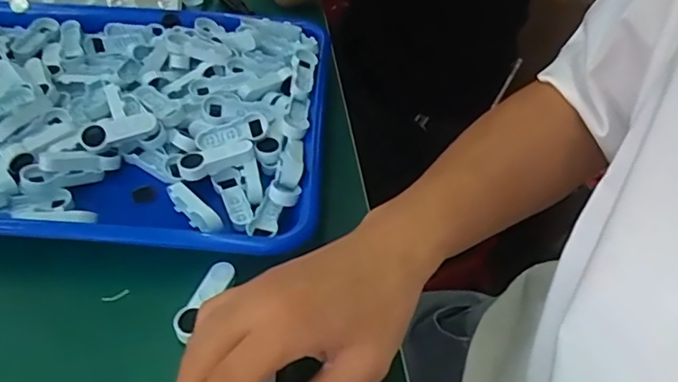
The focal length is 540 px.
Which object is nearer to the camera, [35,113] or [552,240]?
[35,113]

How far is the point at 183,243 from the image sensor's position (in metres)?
0.309

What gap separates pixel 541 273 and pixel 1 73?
41.8 cm

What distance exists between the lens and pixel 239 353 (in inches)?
8.99

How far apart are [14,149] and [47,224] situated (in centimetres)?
7.0

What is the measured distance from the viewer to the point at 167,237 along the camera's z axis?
1.016ft

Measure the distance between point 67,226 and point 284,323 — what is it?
158mm

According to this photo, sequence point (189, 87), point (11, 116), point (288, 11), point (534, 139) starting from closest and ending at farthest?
1. point (534, 139)
2. point (11, 116)
3. point (189, 87)
4. point (288, 11)

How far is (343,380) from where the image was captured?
24.2 cm

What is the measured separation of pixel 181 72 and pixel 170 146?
6.9 centimetres

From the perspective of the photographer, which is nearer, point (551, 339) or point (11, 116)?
point (551, 339)

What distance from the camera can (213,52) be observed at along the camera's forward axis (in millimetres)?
416

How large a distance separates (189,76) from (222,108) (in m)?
0.048

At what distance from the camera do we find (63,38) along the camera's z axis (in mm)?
442

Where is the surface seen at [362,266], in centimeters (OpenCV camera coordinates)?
(1.1, 3.5, 25.0)

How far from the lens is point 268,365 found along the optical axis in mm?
225

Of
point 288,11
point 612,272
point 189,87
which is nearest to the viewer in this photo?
point 612,272

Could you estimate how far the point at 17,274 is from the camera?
1.033 feet

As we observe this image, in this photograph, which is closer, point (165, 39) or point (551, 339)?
point (551, 339)

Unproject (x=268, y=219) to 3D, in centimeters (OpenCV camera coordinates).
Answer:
(-4.6, 1.9, 35.1)

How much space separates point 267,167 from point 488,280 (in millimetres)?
202

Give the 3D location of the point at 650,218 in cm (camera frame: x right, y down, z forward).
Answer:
(13.3, 1.2, 23.2)

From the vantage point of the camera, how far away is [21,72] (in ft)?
1.312
